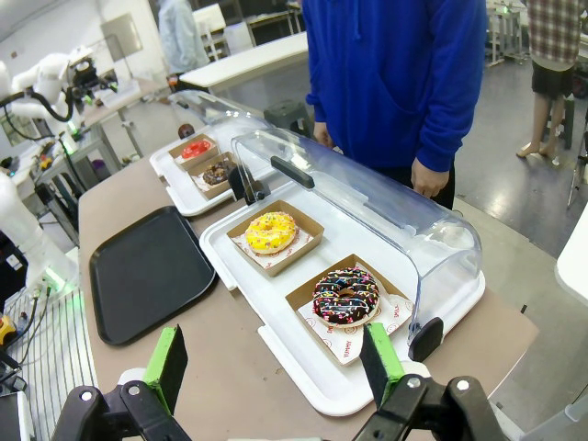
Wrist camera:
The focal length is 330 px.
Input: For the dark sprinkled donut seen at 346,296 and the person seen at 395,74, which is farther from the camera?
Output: It would be the person.
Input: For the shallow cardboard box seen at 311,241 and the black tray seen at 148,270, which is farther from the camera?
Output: It would be the black tray.
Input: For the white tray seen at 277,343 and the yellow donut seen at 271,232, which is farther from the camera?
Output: It would be the yellow donut.
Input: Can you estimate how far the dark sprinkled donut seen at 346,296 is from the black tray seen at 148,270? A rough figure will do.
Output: It comes to 424 mm.
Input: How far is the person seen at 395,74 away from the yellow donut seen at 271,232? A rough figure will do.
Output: roughly 391 mm
